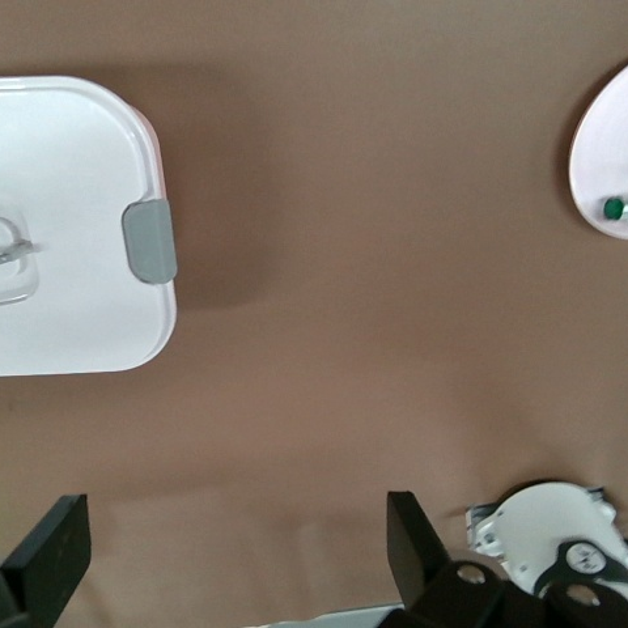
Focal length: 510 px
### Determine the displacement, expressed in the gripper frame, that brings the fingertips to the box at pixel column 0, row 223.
Getting the fingertips onto the box requires moving 194 millimeters left, 105 millimeters up and 237 millimeters forward.

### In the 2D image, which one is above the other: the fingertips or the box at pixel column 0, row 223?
The box at pixel column 0, row 223 appears above the fingertips in the 2D image.

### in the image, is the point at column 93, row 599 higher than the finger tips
No.

